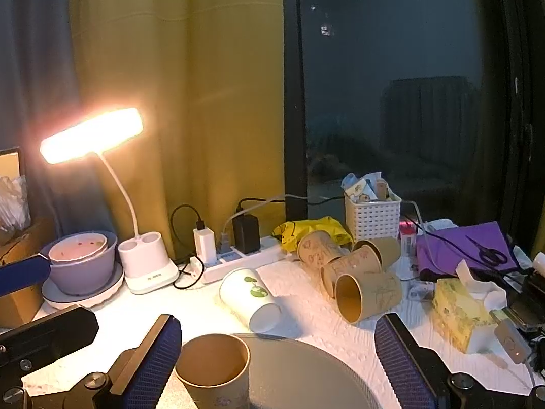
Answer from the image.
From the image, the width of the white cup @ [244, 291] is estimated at 5.5 cm.
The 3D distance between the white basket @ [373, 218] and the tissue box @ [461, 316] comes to 26.5 cm.
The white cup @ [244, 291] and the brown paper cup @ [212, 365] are 13.4 cm apart.
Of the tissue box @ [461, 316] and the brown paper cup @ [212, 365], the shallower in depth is the brown paper cup.
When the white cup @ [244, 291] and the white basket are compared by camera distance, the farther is the white basket.
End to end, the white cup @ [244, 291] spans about 9.7 cm.
